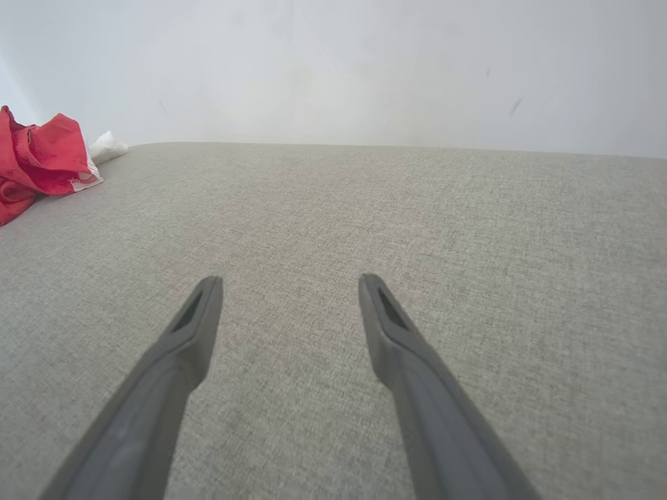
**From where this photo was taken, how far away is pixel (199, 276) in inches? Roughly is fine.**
~7 inches

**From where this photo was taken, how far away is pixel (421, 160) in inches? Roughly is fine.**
~11 inches

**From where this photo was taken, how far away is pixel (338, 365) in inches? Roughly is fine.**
~5 inches

